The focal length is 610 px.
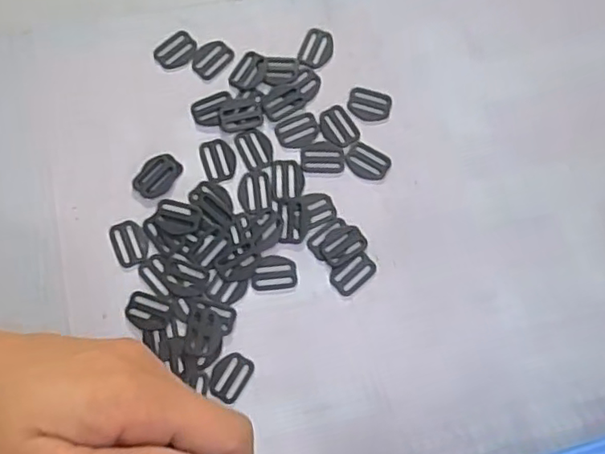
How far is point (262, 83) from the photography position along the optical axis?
46.0cm

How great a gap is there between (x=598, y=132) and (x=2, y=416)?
1.478 feet

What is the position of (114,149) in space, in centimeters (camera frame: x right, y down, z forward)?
(-13.8, -5.6, 44.0)

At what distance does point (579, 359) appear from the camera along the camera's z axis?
0.43 meters

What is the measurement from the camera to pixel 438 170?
0.46m

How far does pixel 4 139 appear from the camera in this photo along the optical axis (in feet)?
1.44

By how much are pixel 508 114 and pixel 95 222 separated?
31.9 cm

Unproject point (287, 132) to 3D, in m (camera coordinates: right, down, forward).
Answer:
(-0.012, -0.070, 0.456)

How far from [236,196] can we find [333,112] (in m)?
0.10

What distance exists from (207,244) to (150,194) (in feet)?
0.18

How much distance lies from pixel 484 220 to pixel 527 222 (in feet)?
0.10

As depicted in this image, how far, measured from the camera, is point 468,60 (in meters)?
0.48

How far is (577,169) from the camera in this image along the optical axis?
0.47 metres

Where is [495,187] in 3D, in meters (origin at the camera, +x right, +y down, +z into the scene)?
(0.142, -0.029, 0.458)

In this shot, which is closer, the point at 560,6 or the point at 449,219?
the point at 449,219

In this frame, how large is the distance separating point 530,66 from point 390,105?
0.387ft

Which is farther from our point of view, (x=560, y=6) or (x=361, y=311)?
(x=560, y=6)

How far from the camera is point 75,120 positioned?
0.44 meters

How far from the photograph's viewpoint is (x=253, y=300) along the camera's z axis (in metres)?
0.43

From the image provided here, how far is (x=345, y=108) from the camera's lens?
1.521ft

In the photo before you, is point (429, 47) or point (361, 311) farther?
point (429, 47)
